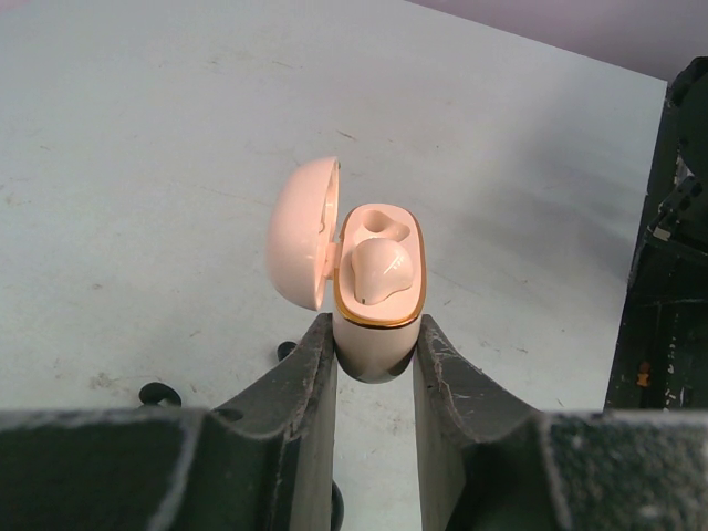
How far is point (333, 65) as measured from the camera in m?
0.522

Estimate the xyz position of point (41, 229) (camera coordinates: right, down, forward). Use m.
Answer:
(-0.221, -0.026, 0.352)

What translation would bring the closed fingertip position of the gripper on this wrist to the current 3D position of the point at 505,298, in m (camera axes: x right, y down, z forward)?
(0.099, 0.005, 0.181)

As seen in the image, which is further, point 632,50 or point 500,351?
point 632,50

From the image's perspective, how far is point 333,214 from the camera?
4.86 inches

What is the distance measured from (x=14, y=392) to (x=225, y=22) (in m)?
0.467

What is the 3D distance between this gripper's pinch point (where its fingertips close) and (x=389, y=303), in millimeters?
41

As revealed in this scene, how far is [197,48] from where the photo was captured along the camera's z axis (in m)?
0.531

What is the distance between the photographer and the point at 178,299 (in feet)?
1.044

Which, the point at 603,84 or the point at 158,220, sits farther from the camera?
the point at 603,84

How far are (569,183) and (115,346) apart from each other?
379 millimetres

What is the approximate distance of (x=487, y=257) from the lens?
354 mm

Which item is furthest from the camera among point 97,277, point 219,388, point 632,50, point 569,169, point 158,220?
point 632,50

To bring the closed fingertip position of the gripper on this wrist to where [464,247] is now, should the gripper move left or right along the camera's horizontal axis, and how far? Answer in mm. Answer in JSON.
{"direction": "right", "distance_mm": 76}

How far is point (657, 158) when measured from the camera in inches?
18.03

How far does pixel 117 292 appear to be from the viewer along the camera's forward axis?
0.320 metres

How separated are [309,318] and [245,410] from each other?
0.235m

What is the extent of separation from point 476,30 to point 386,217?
567 millimetres

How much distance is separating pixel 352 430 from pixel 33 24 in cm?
56.9

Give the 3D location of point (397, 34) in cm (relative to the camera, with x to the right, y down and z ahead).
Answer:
(5.4, -28.3, 57.8)

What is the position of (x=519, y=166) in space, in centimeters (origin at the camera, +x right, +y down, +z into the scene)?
(15.2, -9.1, 42.6)

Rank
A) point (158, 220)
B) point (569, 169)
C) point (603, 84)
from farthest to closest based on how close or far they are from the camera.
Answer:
point (603, 84)
point (569, 169)
point (158, 220)

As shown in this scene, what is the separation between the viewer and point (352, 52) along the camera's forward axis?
54.4 centimetres

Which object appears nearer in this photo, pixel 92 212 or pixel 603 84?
pixel 92 212

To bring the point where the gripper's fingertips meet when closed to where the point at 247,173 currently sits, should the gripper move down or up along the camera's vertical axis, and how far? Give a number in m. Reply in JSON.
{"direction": "up", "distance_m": 0.095}

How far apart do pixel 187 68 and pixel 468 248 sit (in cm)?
35.2

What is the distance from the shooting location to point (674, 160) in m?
0.463
